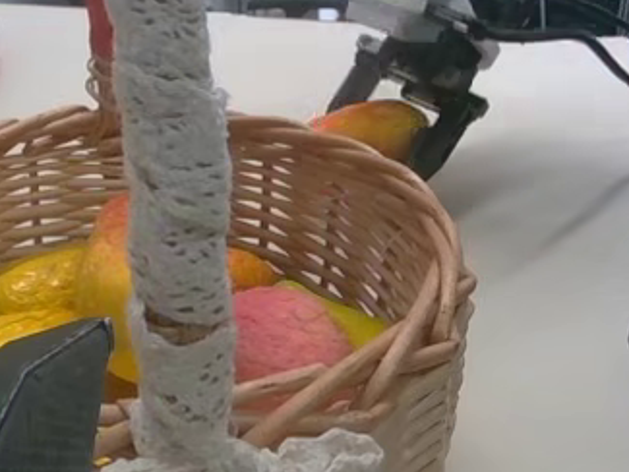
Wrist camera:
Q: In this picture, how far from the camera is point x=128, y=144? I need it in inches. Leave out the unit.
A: 4.3
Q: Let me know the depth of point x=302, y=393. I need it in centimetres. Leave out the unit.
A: 14.2
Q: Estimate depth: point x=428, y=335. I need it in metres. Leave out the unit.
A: 0.172
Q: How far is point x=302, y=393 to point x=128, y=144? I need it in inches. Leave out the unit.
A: 2.3
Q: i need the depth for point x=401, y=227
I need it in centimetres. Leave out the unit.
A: 26.3
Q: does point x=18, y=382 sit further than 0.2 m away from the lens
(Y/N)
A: N.
